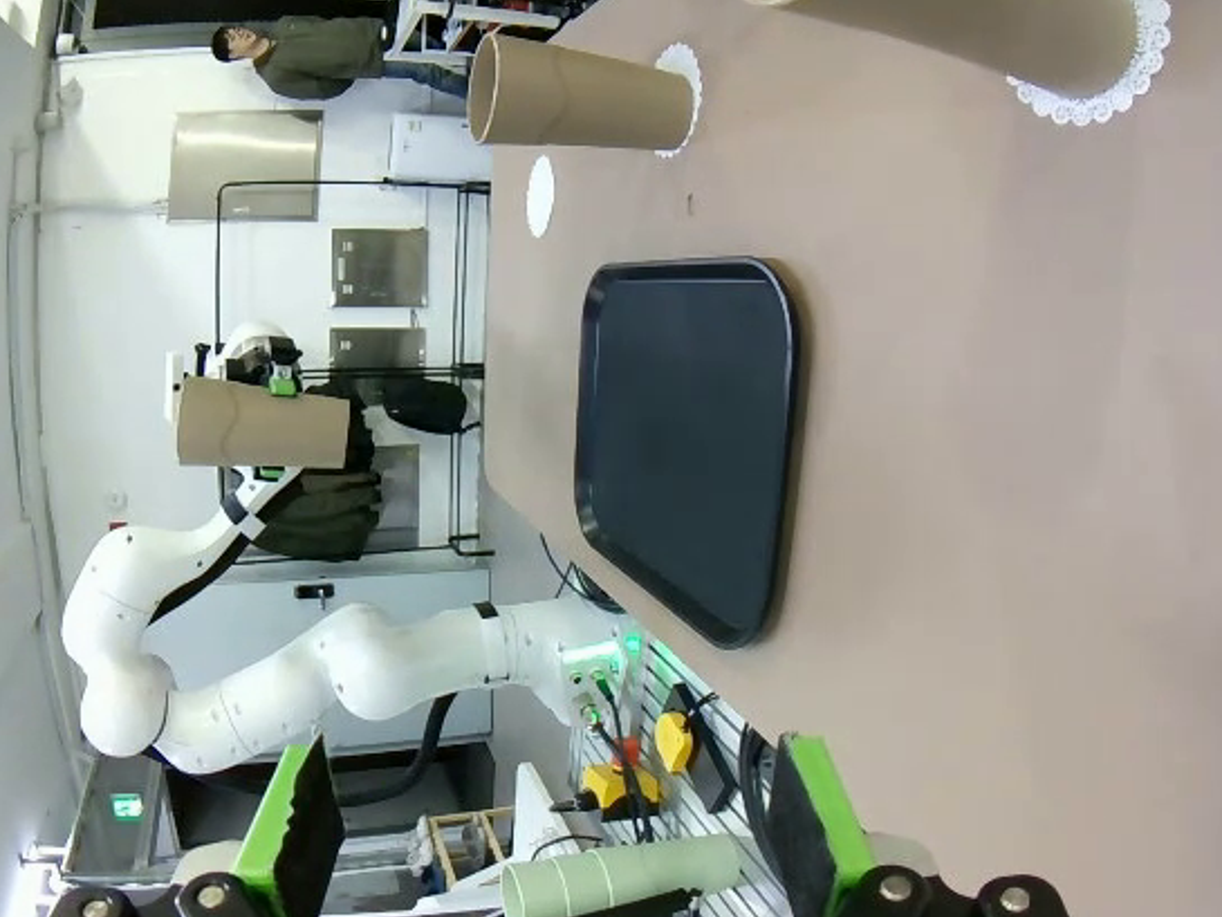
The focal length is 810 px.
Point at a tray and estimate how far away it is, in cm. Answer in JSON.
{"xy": [687, 431], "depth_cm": 60.3}
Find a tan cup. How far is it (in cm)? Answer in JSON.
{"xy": [537, 95], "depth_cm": 50.3}
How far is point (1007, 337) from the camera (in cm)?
31.3
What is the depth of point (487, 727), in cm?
480.9
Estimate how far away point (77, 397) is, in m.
3.85
